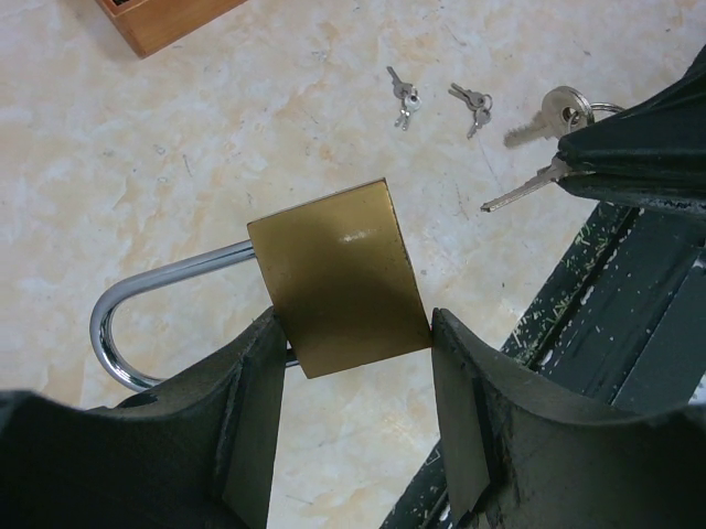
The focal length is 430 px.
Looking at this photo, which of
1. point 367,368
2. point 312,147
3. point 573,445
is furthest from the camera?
point 312,147

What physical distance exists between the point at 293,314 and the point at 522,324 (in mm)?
270

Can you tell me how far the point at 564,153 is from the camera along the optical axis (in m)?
0.128

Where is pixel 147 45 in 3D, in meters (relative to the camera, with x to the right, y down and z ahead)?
(-0.167, -0.174, 0.337)

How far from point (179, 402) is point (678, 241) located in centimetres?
42.9

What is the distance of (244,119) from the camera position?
1.141ft

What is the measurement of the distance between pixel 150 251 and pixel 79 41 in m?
0.185

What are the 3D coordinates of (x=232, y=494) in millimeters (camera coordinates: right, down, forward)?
(-25, 45, 85)

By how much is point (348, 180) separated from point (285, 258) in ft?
0.748

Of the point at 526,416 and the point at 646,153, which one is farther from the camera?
the point at 646,153

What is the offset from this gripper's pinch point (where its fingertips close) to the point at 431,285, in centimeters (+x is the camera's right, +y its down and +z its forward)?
(5.7, -0.3, 19.3)

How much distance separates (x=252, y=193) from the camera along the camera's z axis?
1.111ft

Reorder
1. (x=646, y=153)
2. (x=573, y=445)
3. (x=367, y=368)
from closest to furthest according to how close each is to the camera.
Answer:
(x=573, y=445), (x=646, y=153), (x=367, y=368)

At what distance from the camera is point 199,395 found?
77mm

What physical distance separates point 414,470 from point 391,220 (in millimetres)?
255

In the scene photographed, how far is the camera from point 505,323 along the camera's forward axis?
13.57 inches

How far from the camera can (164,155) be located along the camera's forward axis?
0.336 m

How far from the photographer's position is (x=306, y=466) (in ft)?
1.020

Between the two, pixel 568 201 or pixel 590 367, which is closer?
pixel 590 367

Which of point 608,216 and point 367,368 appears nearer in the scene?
point 367,368

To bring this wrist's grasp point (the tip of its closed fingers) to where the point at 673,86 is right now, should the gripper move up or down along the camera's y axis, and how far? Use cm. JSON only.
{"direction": "up", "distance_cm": 7.3}

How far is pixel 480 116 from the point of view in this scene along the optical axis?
36.9 centimetres

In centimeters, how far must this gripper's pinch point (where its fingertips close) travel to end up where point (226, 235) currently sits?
21.3

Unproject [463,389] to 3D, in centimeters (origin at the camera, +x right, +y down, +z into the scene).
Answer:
(2.5, 2.9, 10.1)

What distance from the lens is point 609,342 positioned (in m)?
0.348

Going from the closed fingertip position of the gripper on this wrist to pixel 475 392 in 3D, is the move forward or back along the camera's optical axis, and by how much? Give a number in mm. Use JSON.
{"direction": "back", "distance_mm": 59}

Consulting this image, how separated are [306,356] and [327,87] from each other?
28.3cm
